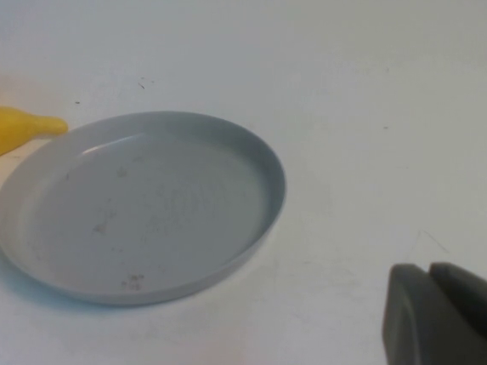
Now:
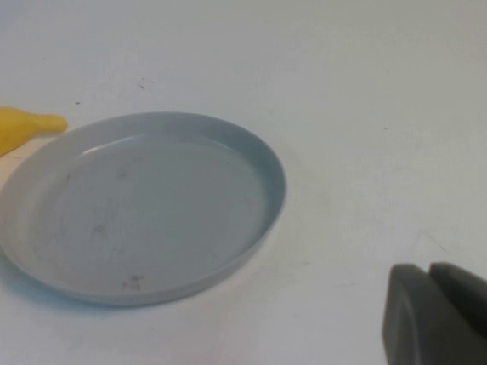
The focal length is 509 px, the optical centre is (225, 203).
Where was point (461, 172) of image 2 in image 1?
[462, 171]
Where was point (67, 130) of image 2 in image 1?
[67, 131]
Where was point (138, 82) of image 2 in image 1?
[137, 82]
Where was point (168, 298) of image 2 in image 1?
[168, 297]
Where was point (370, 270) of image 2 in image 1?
[371, 270]
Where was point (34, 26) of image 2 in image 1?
[34, 27]
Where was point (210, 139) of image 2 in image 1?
[210, 139]
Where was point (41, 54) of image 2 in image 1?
[40, 54]
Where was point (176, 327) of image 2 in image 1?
[176, 327]
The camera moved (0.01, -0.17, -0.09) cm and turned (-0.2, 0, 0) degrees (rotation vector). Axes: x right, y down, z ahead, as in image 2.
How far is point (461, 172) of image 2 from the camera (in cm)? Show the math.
Match in image 1: (462, 171)
Lens distortion: small
Corrected for the turn = (462, 171) rotated by (0.2, 0, 0) degrees = (462, 169)
Parallax in y = 169 - 172 = -3 px, too small to triangulate
Depth ≈ 36.5 cm
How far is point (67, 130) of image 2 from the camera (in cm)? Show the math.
Match in image 1: (67, 131)
Lens distortion: small
Corrected for the turn = (67, 131) rotated by (0.2, 0, 0) degrees = (67, 129)
Parallax in y = 129 - 130 = -1 px, too small to triangulate
Depth ≈ 41.1 cm
